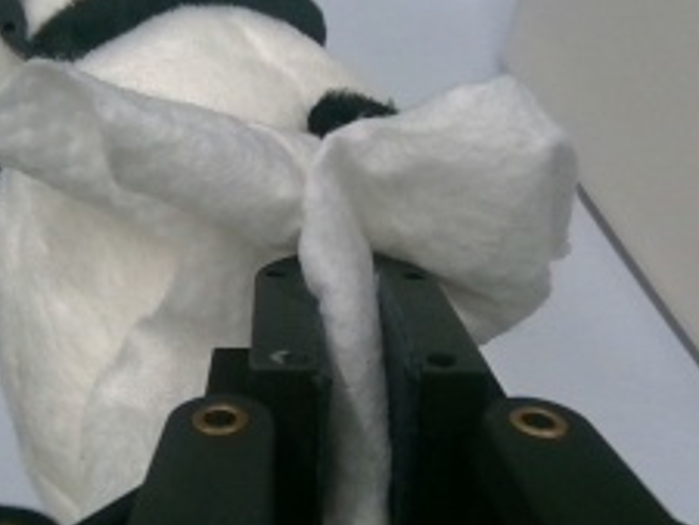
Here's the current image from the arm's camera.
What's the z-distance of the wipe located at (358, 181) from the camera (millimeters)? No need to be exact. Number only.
102
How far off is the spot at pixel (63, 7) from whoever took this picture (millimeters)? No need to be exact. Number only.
172
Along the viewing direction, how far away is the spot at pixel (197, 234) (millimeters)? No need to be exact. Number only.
113
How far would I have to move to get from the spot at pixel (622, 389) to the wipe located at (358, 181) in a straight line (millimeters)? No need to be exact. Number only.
234
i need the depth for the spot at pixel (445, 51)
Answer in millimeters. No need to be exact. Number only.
390
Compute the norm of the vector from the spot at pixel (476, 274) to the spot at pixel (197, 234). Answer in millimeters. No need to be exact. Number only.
48
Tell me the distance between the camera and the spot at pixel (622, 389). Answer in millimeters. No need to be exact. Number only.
297
